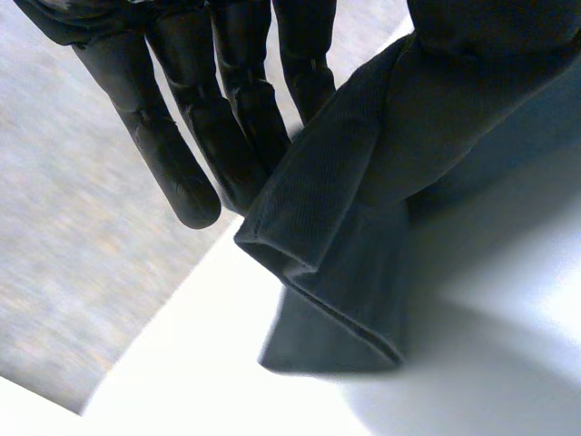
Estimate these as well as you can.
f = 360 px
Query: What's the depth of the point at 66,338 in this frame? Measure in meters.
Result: About 0.607 m from the camera.
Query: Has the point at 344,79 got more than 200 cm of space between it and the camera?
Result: no
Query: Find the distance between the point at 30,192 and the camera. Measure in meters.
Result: About 0.570 m.
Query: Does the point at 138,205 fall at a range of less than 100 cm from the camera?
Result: yes
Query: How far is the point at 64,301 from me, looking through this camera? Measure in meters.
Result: Roughly 0.601 m from the viewpoint.
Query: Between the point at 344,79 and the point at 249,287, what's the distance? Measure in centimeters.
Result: roughly 53.3 cm
